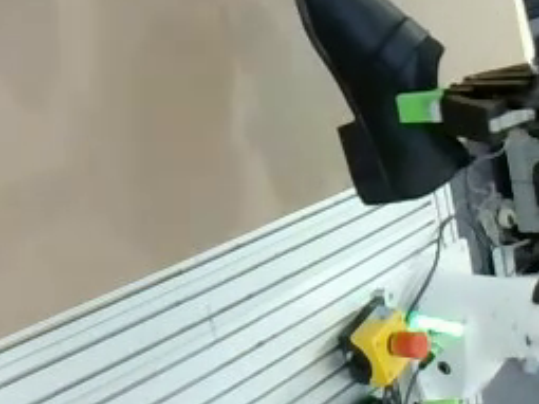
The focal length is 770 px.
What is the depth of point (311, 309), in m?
0.948
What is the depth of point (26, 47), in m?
0.541
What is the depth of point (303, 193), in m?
0.735
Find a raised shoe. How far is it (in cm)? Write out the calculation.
Position in the image: (362, 39)
Opposite edges: (319, 57), (420, 25)
Span in the image = √((420 - 319)² + (57 - 25)²) = 106 px
Physical span ≈ 8.8 cm
Depth = focal length · physical span / span in the image = 770 · 8.8 / 106 = 63.9 cm
